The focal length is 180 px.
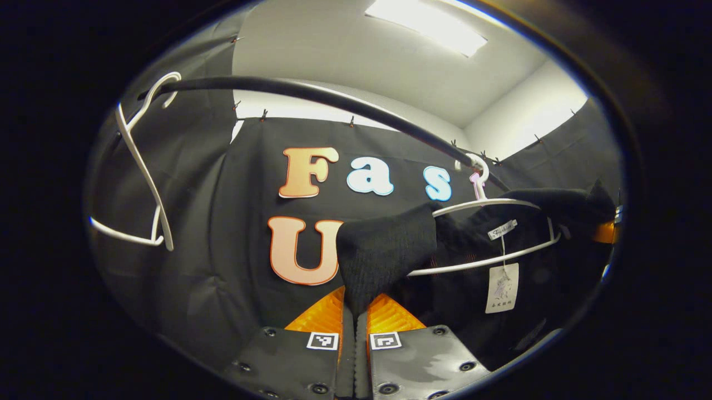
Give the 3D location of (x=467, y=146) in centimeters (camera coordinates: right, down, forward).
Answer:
(154.8, -87.8, 201.7)

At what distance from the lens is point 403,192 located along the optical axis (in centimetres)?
82.9

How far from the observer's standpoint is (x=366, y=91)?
5.750ft

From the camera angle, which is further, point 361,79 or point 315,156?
point 361,79

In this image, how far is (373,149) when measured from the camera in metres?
0.931

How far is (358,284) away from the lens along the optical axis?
119 mm

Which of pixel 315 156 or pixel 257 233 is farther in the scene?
pixel 315 156

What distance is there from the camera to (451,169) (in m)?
0.959

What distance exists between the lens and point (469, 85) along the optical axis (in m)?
1.392

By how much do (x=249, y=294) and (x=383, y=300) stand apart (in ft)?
2.569

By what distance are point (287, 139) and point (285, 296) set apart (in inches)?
34.50

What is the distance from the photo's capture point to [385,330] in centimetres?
7.2

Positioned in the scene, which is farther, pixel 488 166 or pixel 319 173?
pixel 488 166

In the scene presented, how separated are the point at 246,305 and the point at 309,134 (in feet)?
3.389

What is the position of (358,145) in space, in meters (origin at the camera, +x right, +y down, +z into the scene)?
(0.012, -0.355, 0.927)

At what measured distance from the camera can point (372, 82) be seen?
5.302 ft

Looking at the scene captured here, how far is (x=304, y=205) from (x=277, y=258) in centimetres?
28.1
